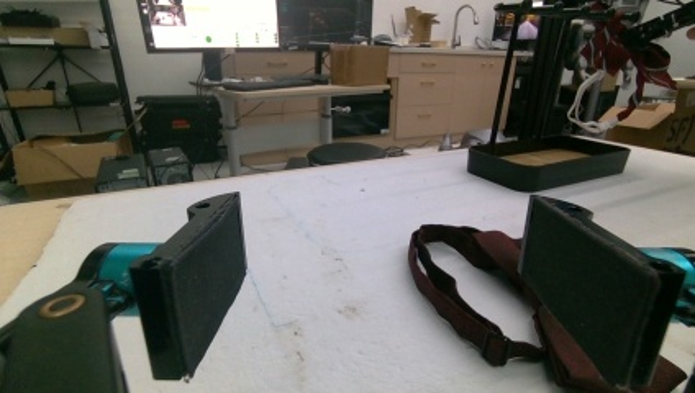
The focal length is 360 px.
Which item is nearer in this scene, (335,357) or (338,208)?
(335,357)

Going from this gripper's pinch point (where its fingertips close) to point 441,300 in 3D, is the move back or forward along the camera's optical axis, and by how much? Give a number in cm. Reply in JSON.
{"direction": "forward", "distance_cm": 8.3}

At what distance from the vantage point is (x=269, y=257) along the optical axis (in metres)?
0.257

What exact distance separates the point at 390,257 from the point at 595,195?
10.57 inches

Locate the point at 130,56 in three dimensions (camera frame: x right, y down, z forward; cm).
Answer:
(-154.4, -99.7, 250.7)

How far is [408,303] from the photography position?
211 millimetres

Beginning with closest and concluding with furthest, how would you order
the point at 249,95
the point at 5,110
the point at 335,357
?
the point at 335,357
the point at 249,95
the point at 5,110

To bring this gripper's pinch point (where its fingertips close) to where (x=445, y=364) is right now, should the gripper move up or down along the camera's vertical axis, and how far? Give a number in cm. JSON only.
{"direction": "down", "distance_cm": 7.3}

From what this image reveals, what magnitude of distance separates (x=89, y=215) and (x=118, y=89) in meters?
2.546

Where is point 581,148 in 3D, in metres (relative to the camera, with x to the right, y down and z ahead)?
(0.335, -0.070, 0.507)

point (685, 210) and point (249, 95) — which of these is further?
point (249, 95)

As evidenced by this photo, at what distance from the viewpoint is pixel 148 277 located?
0.200ft

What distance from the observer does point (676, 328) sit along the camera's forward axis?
0.635 ft

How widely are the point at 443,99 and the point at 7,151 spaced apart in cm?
311.6

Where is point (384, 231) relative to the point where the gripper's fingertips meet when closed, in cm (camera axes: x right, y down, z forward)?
(2.1, 2.2, 18.3)

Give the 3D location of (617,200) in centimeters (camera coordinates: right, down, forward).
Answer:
(28.0, 0.4, 36.7)

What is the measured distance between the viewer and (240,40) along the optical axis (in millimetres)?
1616

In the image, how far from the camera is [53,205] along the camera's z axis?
0.382 meters

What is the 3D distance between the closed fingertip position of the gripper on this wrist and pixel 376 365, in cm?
9.2

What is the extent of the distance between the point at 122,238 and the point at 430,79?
2.992m

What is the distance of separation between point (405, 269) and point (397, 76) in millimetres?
2801

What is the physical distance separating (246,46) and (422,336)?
1.730 m

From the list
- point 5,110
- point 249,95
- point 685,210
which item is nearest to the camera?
point 685,210

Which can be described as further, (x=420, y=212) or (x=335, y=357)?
(x=420, y=212)

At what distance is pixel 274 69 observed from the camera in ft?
8.003

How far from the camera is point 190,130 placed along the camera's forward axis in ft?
8.045

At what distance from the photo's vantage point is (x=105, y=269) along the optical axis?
7.1 centimetres
